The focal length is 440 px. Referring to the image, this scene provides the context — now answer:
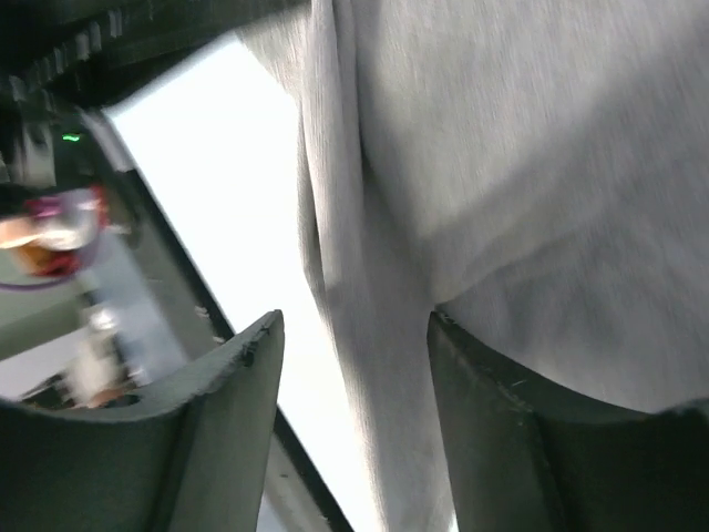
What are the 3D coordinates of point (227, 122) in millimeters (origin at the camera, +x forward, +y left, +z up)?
(235, 70, 77)

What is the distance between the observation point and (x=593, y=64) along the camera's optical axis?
10.0 cm

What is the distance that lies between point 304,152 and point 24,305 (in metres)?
1.997

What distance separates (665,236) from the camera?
0.103 m

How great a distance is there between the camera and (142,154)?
1.130 ft

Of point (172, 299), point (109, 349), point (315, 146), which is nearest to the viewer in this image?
point (315, 146)

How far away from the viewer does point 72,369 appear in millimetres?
968

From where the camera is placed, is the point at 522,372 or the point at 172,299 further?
the point at 172,299

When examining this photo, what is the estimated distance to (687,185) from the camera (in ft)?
0.318

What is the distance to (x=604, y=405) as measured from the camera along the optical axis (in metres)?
0.071

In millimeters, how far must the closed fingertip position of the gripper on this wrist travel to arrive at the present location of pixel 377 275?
16

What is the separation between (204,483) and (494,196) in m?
0.102

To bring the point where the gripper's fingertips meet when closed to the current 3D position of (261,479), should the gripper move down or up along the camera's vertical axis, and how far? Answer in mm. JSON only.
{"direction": "down", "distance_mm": 39}

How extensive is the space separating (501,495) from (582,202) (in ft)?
0.247

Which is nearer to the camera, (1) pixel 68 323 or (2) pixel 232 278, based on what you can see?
(2) pixel 232 278

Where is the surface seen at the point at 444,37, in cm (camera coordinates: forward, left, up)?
(11.9, -2.4, 6.3)

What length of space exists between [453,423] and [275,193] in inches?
6.26

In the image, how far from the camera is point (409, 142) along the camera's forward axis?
136 millimetres

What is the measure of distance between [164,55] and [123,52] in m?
0.011

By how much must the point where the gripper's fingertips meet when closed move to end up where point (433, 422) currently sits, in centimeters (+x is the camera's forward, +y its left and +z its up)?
(2.1, -3.1, -4.5)

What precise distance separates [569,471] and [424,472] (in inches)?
5.33

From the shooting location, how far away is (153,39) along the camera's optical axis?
0.421 feet

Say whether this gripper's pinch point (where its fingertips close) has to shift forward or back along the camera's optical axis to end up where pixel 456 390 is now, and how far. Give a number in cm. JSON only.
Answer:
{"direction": "back", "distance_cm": 4.6}

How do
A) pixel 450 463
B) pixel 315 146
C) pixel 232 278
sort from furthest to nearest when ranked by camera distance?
pixel 232 278
pixel 315 146
pixel 450 463

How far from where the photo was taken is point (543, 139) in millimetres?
113

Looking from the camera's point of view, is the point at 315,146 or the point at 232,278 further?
the point at 232,278

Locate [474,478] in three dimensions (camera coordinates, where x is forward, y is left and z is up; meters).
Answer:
(0.087, -0.024, -0.043)
